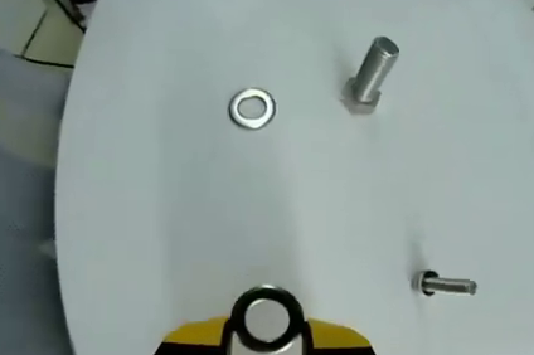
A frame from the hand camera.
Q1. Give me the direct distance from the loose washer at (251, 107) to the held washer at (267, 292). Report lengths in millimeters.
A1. The 3D distance between the loose washer at (251, 107) and the held washer at (267, 292) comes to 138mm.

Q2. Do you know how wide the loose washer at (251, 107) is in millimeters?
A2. The breadth of the loose washer at (251, 107) is about 36mm.

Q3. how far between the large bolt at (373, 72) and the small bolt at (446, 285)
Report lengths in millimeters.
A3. The actual distance between the large bolt at (373, 72) and the small bolt at (446, 285) is close to 148mm.

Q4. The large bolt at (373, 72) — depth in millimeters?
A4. The large bolt at (373, 72) sits 153mm from the camera.

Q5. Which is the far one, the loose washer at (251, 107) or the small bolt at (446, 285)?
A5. In this photo, of the loose washer at (251, 107) and the small bolt at (446, 285), the more distant one is the loose washer.

